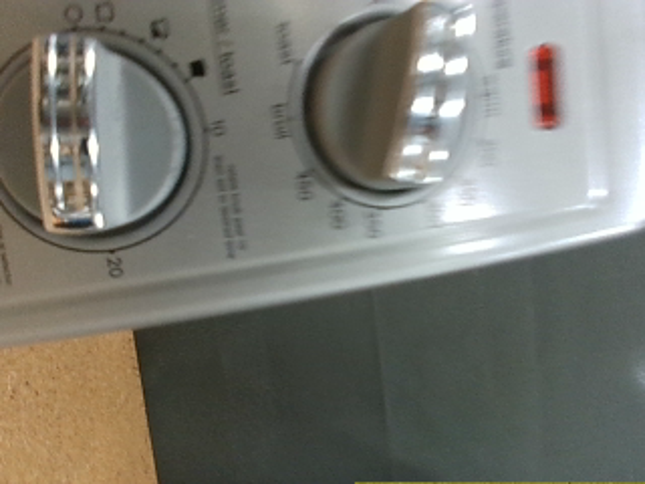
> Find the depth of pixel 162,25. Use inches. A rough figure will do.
It's about 5 in away.
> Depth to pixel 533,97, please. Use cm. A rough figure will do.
Around 14 cm.
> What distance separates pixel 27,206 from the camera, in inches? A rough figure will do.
Looks like 5 in.
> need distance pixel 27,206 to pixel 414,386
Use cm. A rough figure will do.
Approximately 42 cm.
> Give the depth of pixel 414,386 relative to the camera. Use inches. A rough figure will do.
About 20 in from the camera.
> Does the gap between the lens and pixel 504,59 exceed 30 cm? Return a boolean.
False
